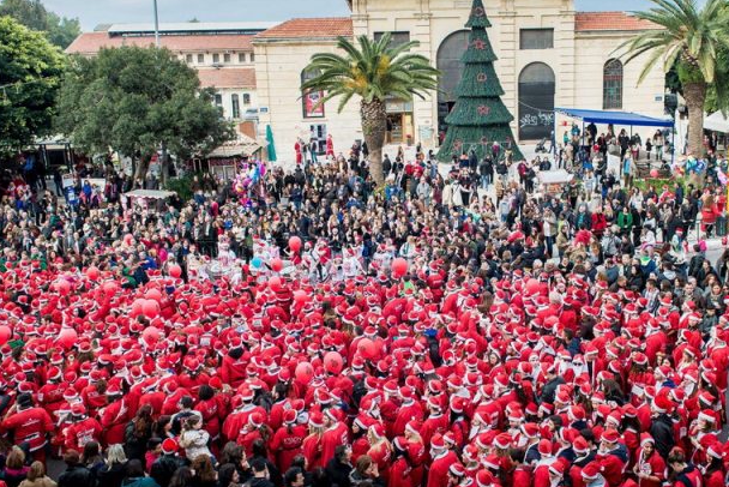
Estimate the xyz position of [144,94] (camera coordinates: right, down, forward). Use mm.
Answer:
(-10828, -7368, 33488)

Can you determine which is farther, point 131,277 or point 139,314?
point 131,277

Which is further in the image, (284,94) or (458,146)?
(284,94)

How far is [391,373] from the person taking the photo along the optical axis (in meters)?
10.5

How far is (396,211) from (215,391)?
1234 cm

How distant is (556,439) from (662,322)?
4.46 m

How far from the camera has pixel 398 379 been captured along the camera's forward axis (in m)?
10.6

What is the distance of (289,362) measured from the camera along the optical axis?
1074cm

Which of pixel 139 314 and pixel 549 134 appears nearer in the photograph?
pixel 139 314

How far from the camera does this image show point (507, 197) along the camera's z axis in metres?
23.2

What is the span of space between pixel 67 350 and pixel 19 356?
0.82m

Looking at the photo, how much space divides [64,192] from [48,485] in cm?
2795

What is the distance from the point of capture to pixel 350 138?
44.6 meters

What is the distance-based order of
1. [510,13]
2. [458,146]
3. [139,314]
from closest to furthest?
1. [139,314]
2. [458,146]
3. [510,13]

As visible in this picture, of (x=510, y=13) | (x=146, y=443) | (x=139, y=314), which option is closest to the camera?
(x=146, y=443)

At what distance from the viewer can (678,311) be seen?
40.0 feet

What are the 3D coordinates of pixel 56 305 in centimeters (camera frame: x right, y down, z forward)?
(-675, 135, 1516)

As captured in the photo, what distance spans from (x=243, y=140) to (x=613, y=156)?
19.8 metres

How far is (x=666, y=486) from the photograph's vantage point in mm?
7746

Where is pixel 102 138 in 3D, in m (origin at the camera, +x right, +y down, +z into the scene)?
(-12.23, -4.92, 31.90)

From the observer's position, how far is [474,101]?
33817mm

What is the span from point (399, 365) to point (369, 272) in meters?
8.16

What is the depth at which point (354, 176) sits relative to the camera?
2792cm
